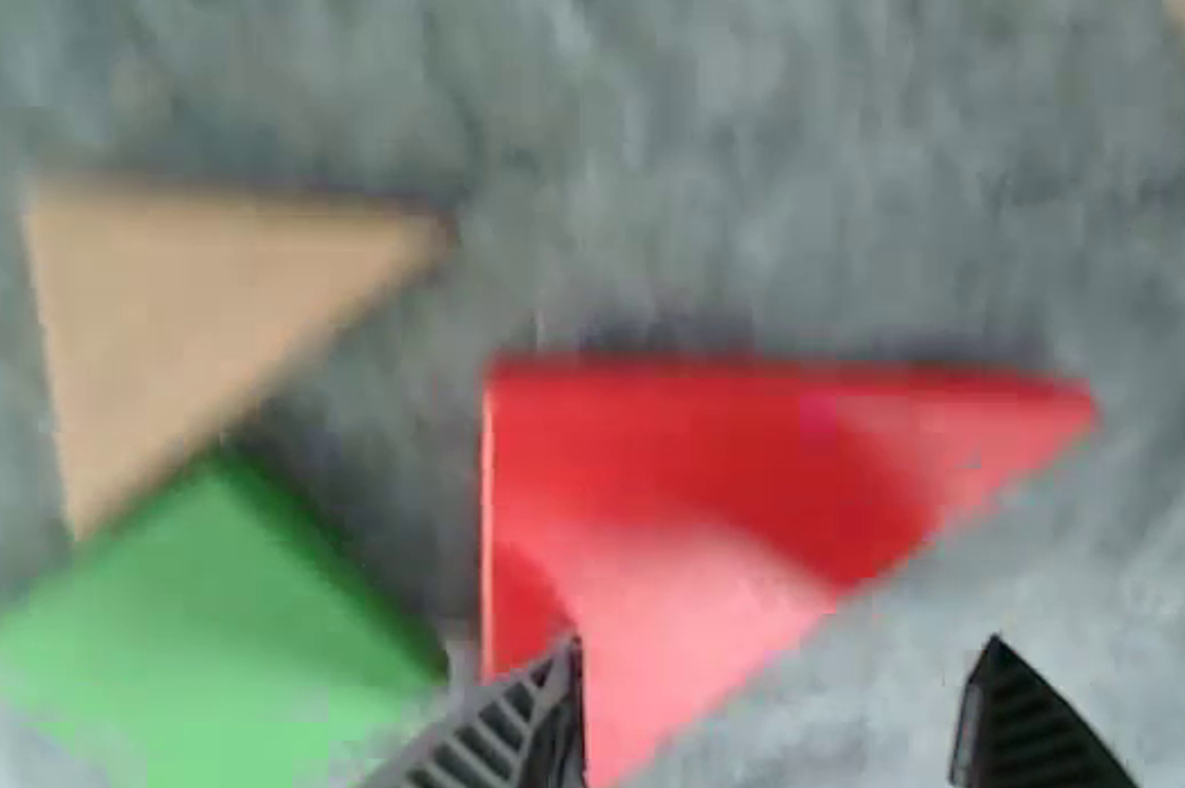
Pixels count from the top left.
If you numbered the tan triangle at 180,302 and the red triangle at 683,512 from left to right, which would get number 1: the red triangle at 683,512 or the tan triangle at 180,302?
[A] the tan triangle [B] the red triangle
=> [A] the tan triangle
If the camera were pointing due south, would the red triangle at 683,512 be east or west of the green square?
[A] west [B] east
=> [A] west
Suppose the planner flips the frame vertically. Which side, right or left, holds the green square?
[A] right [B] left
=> [B] left
